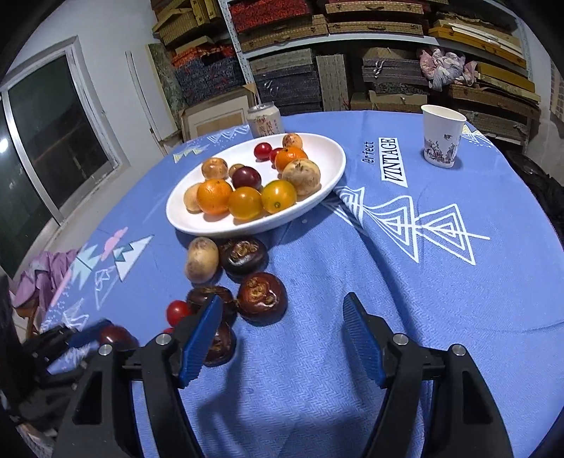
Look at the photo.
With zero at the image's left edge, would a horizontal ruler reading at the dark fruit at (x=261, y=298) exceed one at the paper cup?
no
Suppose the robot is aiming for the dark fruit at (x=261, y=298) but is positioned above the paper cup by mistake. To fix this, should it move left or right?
left
